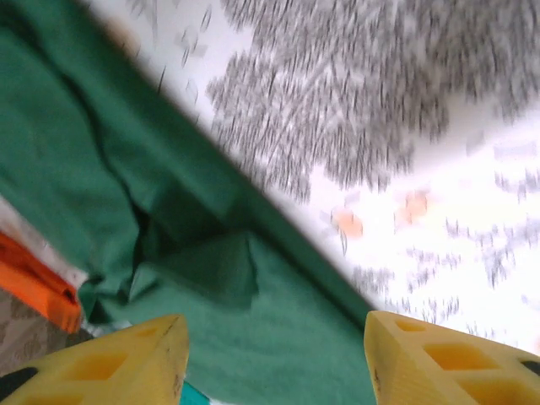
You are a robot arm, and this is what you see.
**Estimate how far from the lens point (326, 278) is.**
I'd say 0.155 m.

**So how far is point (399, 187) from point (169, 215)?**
Best guess: 0.103 m.

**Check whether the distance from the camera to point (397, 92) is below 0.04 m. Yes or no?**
No.

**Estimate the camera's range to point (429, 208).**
It's about 0.111 m away.

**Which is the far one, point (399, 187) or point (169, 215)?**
The farther one is point (169, 215).

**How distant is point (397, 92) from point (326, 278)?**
0.093 m or so.

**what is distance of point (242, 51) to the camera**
It's 0.105 m away.

